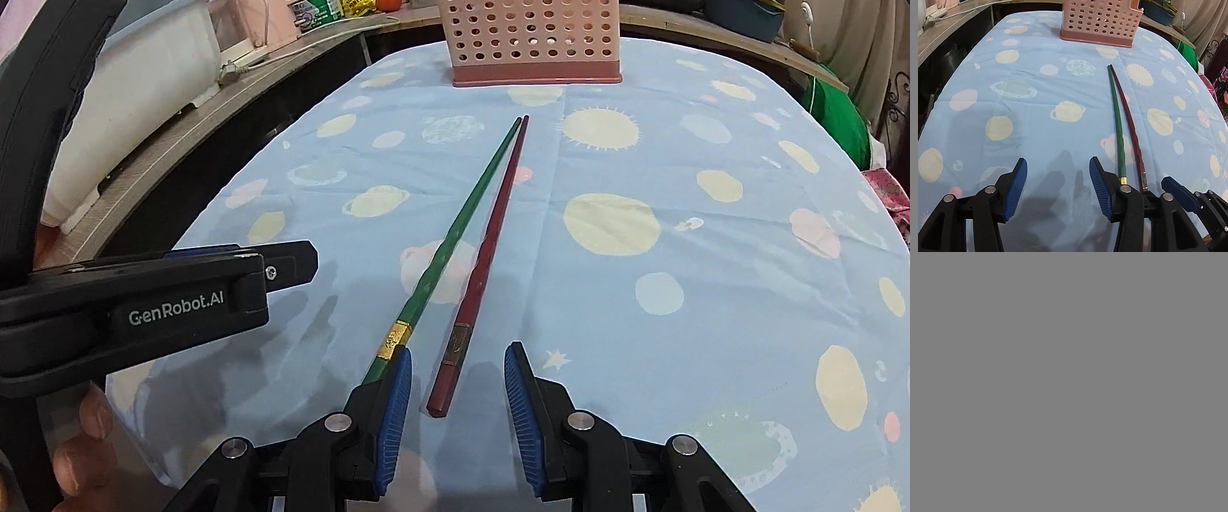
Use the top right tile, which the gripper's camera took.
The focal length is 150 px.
How far into the scene is the point at x=1057, y=32, counting from the camera, in centimeters? Answer: 31.9
How far into the scene is the desk at x=1032, y=118, counting from the camera, in centimeters? Answer: 17.7
How far into the scene is the pink perforated plastic utensil basket at x=1099, y=15, counting from the camera, in centimeters? Answer: 25.0
How far into the scene is the point at x=1052, y=1, counting from the camera, in centimeters? Answer: 44.6
How far into the scene is the dark red chopstick at x=1128, y=124, counting from the camera, in centimeters? Answer: 19.5
How far into the scene is the point at x=980, y=27, counting from the camera, in centimeters? Answer: 44.1
